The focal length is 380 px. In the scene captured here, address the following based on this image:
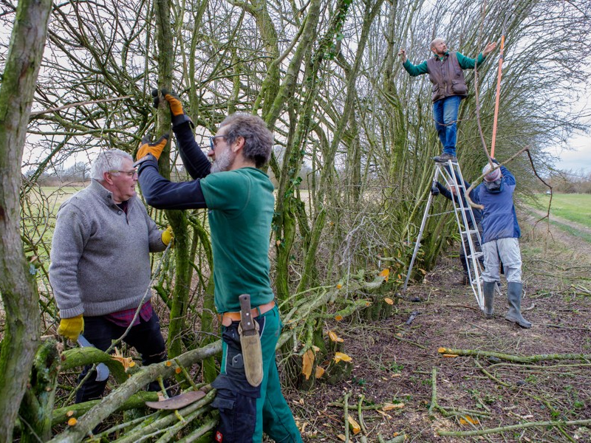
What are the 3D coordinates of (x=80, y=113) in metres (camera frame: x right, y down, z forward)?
(-1.86, -0.93, 3.20)

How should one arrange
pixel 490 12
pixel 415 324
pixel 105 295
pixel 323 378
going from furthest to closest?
pixel 490 12 → pixel 415 324 → pixel 323 378 → pixel 105 295

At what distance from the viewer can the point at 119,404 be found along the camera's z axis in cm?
172

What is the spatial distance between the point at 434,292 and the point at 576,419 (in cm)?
354

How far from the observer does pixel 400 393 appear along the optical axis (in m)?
3.41

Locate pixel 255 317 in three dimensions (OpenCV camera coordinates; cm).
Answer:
(-21, 50, 198)

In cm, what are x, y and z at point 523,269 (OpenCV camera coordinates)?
(456, 96, 765)

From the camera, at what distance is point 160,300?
4020 millimetres

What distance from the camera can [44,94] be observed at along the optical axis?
2.72 metres

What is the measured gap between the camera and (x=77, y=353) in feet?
5.66

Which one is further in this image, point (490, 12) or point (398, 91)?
point (398, 91)

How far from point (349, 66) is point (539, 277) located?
5241 millimetres

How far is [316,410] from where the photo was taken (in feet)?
10.2

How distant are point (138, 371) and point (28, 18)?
1769 mm

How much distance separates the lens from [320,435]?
286 cm

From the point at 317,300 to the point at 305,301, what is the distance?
0.48ft

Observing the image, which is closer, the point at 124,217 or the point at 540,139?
the point at 124,217

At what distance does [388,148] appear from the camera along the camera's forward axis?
7610 millimetres

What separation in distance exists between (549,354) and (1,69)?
5394mm

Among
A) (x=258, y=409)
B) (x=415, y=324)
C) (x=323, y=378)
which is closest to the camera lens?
(x=258, y=409)

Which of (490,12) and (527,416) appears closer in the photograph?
(527,416)

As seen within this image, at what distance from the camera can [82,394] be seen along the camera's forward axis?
7.53 ft

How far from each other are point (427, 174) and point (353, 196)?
10.2ft
